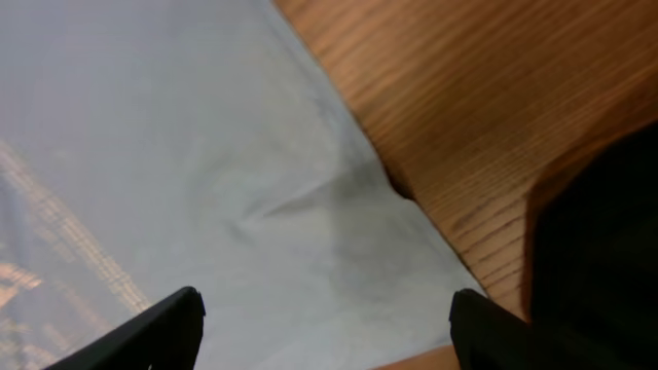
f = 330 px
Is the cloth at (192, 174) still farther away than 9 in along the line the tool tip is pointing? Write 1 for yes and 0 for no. 0
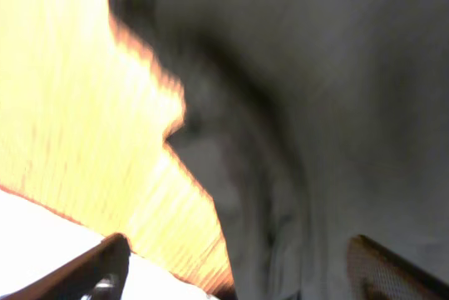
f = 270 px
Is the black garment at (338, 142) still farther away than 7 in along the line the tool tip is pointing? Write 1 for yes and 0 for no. 0
